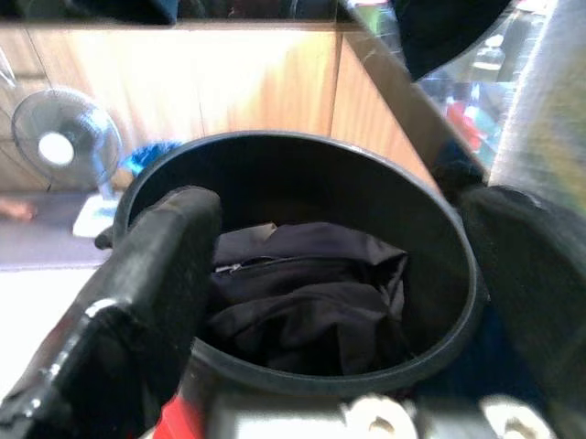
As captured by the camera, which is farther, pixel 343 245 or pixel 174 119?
pixel 174 119

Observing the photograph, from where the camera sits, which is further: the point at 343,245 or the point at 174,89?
the point at 174,89

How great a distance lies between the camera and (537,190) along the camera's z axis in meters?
0.201

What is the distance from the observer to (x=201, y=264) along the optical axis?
0.079 meters

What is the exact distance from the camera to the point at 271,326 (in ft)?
0.880

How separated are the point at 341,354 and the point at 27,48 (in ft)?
4.948

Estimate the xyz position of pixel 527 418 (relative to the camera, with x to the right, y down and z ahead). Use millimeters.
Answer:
(39, 34, 60)

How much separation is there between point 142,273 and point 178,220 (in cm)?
1.4

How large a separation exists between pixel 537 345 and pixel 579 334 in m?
0.010

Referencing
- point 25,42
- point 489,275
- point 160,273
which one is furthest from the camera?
point 25,42

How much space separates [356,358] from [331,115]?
119.8 centimetres

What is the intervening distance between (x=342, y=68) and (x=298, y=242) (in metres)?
0.963

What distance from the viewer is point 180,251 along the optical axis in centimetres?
6.9

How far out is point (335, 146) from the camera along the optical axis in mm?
410

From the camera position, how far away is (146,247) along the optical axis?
64 millimetres

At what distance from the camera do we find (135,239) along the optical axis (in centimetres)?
6.7

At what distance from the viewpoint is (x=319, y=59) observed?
4.057 feet

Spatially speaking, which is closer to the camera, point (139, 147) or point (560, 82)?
point (560, 82)

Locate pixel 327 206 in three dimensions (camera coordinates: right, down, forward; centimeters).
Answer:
(4.3, -1.1, 45.0)

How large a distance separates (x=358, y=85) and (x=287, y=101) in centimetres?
37.5

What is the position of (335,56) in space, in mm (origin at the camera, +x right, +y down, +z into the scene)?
(146, -532, 1224)

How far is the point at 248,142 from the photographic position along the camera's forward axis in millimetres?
405

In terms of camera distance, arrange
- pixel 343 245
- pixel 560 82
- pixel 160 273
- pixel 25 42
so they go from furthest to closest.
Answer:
pixel 25 42 > pixel 343 245 > pixel 560 82 > pixel 160 273
